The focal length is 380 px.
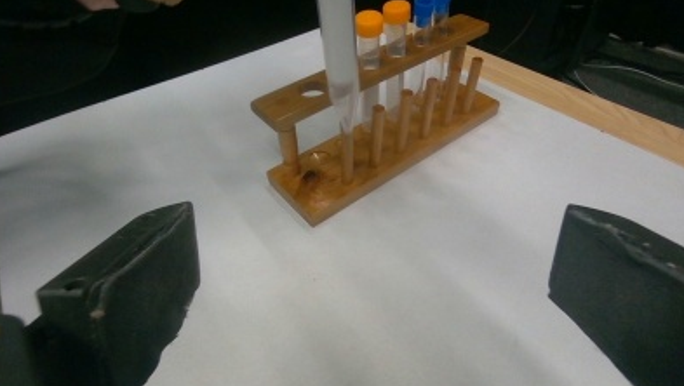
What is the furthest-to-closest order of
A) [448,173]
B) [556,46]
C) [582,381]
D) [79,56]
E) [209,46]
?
[556,46], [209,46], [448,173], [79,56], [582,381]

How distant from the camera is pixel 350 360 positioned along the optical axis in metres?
0.22

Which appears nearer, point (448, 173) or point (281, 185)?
point (281, 185)

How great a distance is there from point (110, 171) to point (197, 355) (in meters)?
0.22

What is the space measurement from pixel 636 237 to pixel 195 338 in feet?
0.78

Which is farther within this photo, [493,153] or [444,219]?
[493,153]

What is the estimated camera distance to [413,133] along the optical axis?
0.35 m

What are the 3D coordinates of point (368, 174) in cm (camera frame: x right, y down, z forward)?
(2.2, -1.5, 31.8)

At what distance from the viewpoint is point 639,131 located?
1.319 ft

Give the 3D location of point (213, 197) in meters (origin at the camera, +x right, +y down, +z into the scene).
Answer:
(-0.112, 0.004, 0.328)

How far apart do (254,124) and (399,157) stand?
166 millimetres

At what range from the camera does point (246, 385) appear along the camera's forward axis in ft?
0.71

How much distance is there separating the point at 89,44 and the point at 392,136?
245 mm

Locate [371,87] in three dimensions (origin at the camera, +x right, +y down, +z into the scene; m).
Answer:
(0.024, -0.086, 0.310)

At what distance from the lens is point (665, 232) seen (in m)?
0.28

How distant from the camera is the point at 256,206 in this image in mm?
318

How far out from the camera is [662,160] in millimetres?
338

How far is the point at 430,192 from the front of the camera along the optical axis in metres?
0.32

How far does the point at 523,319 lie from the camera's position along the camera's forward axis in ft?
0.78

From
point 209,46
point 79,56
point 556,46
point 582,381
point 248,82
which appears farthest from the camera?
point 556,46

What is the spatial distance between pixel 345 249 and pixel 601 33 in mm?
1871

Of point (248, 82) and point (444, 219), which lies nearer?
point (444, 219)
